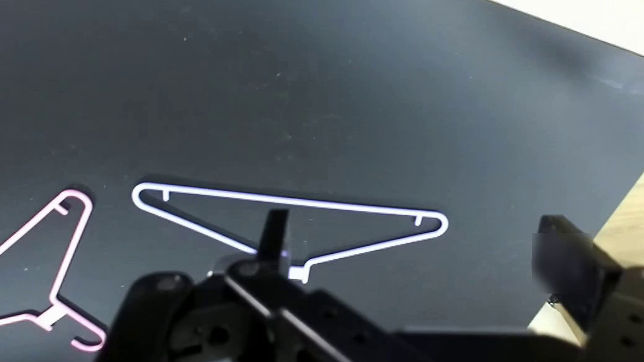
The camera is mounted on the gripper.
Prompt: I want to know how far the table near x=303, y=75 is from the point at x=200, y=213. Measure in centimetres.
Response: 21.6 cm

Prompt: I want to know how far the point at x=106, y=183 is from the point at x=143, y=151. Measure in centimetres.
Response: 6.7 cm

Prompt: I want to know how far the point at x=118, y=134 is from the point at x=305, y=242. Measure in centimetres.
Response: 25.8 cm

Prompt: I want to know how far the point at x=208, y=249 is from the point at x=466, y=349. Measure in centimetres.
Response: 54.0 cm

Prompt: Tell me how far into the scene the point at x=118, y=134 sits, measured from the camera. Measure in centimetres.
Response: 51.3 cm

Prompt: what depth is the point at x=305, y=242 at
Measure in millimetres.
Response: 596 mm

